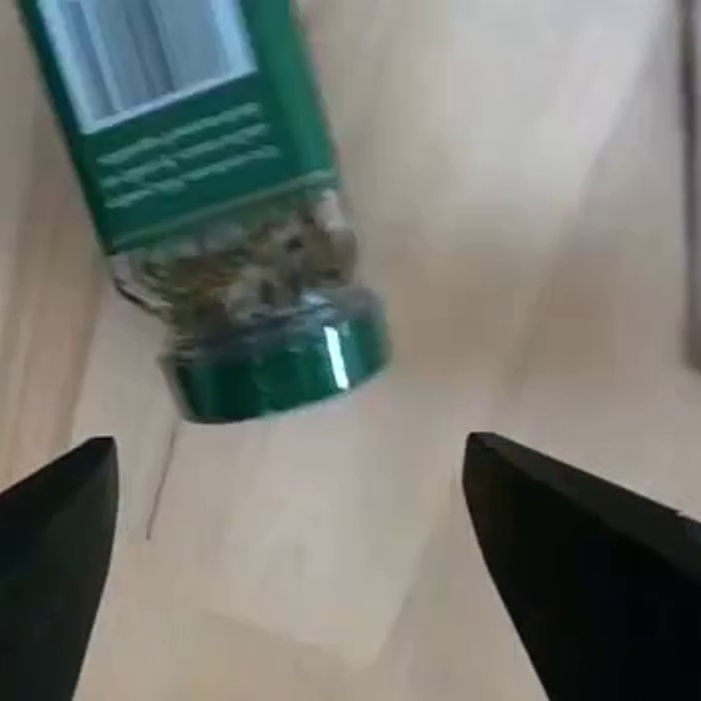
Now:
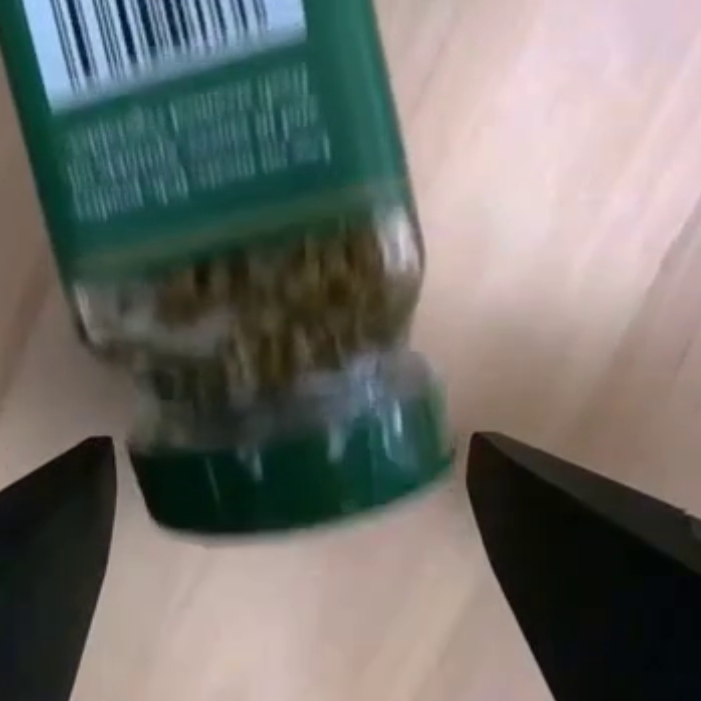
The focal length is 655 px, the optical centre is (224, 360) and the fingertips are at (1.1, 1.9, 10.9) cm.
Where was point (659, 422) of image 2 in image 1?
[606, 296]
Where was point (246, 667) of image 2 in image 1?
[302, 517]
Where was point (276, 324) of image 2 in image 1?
[254, 272]
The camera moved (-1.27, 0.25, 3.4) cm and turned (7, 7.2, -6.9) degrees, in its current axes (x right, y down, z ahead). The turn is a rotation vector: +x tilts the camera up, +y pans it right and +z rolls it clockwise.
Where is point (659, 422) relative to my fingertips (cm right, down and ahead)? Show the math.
Same point in image 1: (606, 296)
Lens distortion: small
With the camera's turn undone = (606, 296) rotated by (-7, -7.2, 6.9) degrees = (503, 416)
Parallax in x = 503 - 659 = -156 px
Pixels from centre = 503 - 224 = 279 px
Depth = (focal length * move right - pixels from centre * move ahead) / parallax = (655 * (-1.27) - 279 * 3.4) / (-156) = (-831.85 - 948.6) / (-156) = -1780.45 / (-156) = 11.4 cm
Right of the camera = (x - centre x) * depth / focal length = (659 - 224) * 11.4 / 655 = 7.6 cm
Down from the camera = (y - centre y) * depth / focal length = (422 - 360) * 11.4 / 655 = 1.1 cm
Offset = (right, down, depth) - fingertips = (7.6, 1.1, 11.4) - (1.1, 1.9, 10.9) = (6.5, -0.8, 0.5) cm
Is that point where the fingertips would close? no
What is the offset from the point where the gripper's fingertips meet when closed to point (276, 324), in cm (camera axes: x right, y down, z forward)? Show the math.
Same point in image 1: (254, 272)
Lens distortion: small
With the camera's turn undone = (254, 272) rotated by (-7, -7.2, 6.9) degrees = (177, 352)
Parallax in x = 177 - 276 = -99 px
Pixels from centre = 177 - 224 = -47 px
Depth = (focal length * move right - pixels from centre * move ahead) / parallax = (655 * (-1.27) - (-47) * 3.4) / (-99) = (-831.85 - (-159.8)) / (-99) = -672.05 / (-99) = 6.8 cm
Right of the camera = (x - centre x) * depth / focal length = (276 - 224) * 6.8 / 655 = 0.5 cm
Down from the camera = (y - centre y) * depth / focal length = (324 - 360) * 6.8 / 655 = -0.4 cm
Offset = (right, down, depth) - fingertips = (0.5, -0.4, 6.8) - (1.1, 1.9, 10.9) = (-0.6, -2.3, -4.1) cm
Is that point where the fingertips would close? no
